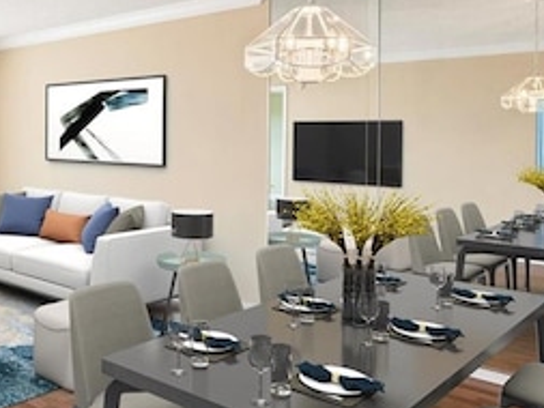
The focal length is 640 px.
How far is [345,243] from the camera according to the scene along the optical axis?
278cm

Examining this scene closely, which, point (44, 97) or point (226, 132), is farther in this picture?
point (44, 97)

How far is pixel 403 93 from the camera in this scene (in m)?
4.58

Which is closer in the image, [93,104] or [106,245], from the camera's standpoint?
[106,245]

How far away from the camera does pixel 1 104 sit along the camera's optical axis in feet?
23.4

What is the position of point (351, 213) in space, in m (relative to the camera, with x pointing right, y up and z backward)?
(0.29, -0.03, -2.66)

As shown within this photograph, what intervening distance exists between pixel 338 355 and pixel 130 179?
4023mm

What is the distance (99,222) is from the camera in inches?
211

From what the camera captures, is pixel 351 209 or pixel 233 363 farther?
pixel 351 209

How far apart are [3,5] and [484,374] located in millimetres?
4549

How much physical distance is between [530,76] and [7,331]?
379 centimetres

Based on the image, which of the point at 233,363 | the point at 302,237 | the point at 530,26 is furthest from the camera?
the point at 302,237

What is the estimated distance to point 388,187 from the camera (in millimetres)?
4716

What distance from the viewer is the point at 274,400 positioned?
194 centimetres

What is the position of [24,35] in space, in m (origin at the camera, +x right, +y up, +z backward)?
(-2.79, 1.92, -6.73)

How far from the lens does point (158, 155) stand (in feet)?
18.7

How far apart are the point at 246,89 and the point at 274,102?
0.26 metres

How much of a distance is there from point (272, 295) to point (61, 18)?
3848 millimetres

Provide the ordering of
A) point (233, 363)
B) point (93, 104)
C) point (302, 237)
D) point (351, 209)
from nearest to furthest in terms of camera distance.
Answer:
point (233, 363), point (351, 209), point (302, 237), point (93, 104)

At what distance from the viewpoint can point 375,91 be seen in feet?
15.3

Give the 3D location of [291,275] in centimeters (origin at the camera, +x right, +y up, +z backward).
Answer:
(8, -37, -352)

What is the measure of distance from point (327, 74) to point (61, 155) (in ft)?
13.8

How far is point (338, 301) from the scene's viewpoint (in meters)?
3.16
